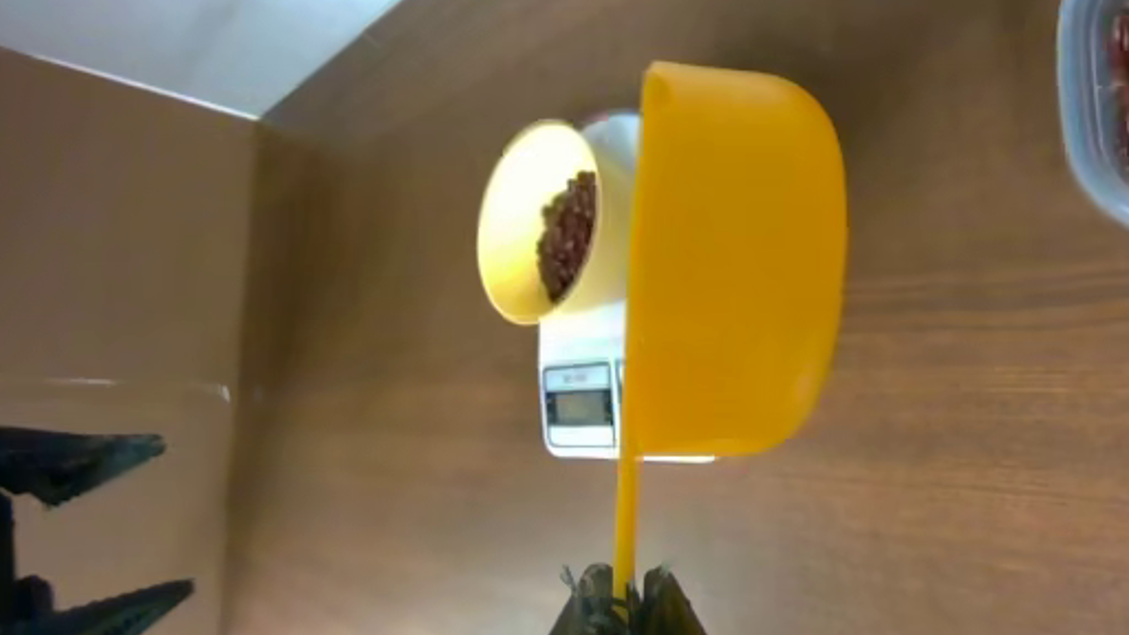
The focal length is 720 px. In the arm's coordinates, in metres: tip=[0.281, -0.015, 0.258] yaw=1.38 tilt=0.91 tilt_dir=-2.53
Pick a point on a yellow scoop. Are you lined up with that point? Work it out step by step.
Yellow scoop: at (739, 179)
Spot straight below the gripper: (1089, 501)
Error right in the image: about 0.005 m, ignoring height (the point only appears left of the landing spot because of the viewpoint)
Error up in the image: about 0.062 m
Image right, in the arm's axes = (cos(yaw), sin(yaw)) = (cos(1.38), sin(1.38)) = (0.190, 0.982)
Image up, in the arm's axes = (-sin(yaw), cos(yaw)) = (-0.982, 0.190)
Move = error right * image right + error up * image up = 0.005 * (0.190, 0.982) + 0.062 * (-0.982, 0.190) = (-0.060, 0.017) m
New position = tip + move = (0.281, -0.015) + (-0.060, 0.017) = (0.221, 0.002) m
Length of the move = sqrt((-0.060)^2 + 0.017^2) = 0.062 m
Lined up (within 0.02 m)? 0.062 >= 0.02, so no
